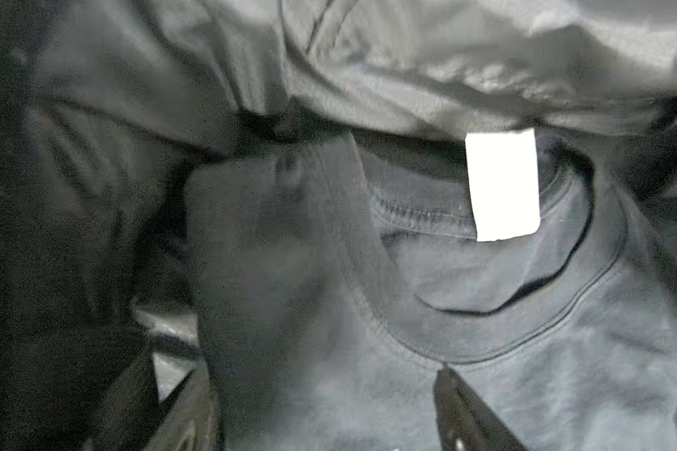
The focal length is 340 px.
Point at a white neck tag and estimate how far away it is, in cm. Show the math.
Position in the image: (501, 155)
Opposite edges: (469, 188), (538, 181)
Span in the image = √((538 − 469)² + (188 − 181)²) = 69 px
Physical span ≈ 3.4 cm
Depth = focal length × physical span ÷ span in the image = 340 × 3.4 ÷ 69 = 16.8 cm
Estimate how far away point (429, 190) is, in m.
0.16
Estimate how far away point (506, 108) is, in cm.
19.4
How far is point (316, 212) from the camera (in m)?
0.13
